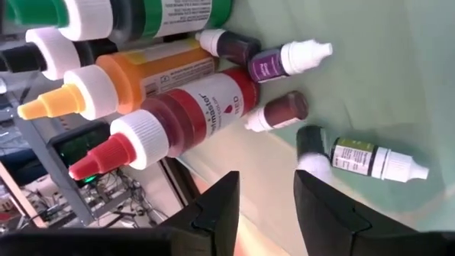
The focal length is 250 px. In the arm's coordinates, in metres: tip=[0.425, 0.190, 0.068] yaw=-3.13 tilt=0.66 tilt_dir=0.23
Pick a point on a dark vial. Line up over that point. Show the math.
Dark vial: at (312, 145)
Going straight down, the gripper lands at: (322, 134)
Error right in the image: about -0.002 m
Error up in the image: about -0.005 m
Image right, in the arm's axes = (cos(yaw), sin(yaw)) = (cos(-3.13), sin(-3.13)) = (-1.000, -0.012)
Image up, in the arm's axes = (-sin(yaw), cos(yaw)) = (0.012, -1.000)
Move = error right * image right + error up * image up = -0.002 * (-1.000, -0.012) + (-0.005) * (0.012, -1.000) = (0.002, 0.005) m
New position = tip + move = (0.425, 0.190) + (0.002, 0.005) = (0.427, 0.195) m
Length of the move = sqrt(0.002^2 + 0.005^2) = 0.005 m
Lined up before the move (within 0.02 m)? 0.005 < 0.02, so yes
